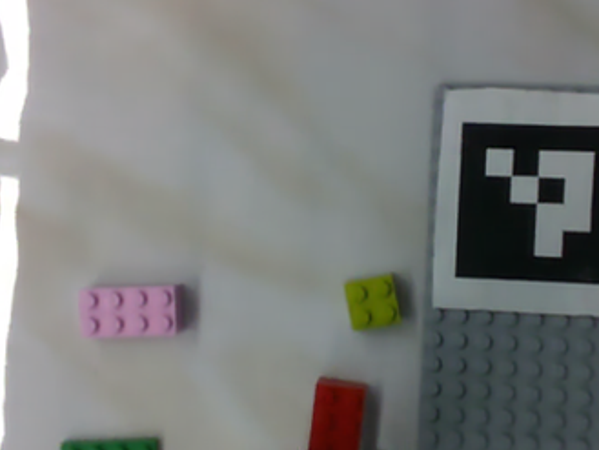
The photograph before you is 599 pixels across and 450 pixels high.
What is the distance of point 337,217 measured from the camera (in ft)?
0.889

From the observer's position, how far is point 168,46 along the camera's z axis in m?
0.279

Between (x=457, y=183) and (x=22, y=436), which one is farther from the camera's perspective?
(x=22, y=436)

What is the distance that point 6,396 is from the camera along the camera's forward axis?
11.25 inches

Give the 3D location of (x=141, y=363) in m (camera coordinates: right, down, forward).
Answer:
(-0.053, 0.047, 0.280)

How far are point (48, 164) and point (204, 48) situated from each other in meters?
0.066

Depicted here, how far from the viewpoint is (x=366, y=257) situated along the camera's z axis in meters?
0.270

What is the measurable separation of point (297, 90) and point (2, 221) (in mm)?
110

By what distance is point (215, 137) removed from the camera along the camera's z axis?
0.277 m

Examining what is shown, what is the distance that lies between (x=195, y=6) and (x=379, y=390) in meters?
0.141

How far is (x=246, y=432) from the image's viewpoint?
10.81 inches

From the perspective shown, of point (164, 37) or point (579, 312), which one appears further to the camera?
point (164, 37)

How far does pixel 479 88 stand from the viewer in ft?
0.869

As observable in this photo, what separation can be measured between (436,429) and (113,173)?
0.137m

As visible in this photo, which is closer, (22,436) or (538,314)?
(538,314)

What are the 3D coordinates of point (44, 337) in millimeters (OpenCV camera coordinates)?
(-86, 38, 284)

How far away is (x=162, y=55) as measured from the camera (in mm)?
279

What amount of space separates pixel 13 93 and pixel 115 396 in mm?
108

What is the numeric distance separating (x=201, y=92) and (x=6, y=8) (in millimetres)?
73

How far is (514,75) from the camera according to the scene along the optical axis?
0.263 meters

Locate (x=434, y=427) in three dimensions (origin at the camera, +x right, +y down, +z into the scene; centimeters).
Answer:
(4.4, 6.6, 26.6)
